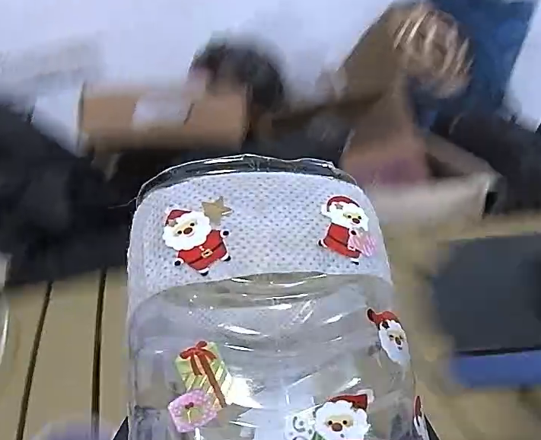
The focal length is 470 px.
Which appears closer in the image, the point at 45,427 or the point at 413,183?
the point at 45,427

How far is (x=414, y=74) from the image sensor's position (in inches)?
35.00

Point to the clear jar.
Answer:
[270,406]

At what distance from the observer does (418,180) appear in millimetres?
653

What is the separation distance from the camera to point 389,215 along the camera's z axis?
529mm

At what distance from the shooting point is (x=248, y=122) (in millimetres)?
600

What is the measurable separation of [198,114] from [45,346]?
34.0 cm

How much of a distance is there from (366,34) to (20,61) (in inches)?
25.52

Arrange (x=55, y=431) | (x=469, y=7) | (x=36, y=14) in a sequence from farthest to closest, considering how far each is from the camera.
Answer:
(x=469, y=7) → (x=36, y=14) → (x=55, y=431)

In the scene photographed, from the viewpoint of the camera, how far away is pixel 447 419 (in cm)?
27.3

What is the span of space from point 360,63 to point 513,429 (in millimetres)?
693

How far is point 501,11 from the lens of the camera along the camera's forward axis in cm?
85.4

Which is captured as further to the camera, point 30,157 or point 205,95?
point 30,157

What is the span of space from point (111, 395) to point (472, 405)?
0.846 feet

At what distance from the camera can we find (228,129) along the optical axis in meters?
0.589

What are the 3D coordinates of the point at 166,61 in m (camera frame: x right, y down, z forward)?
(-0.201, -0.316, 0.874)

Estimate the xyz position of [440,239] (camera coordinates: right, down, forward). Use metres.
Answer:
(0.187, 0.017, 0.496)

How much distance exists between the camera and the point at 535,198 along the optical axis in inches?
21.55
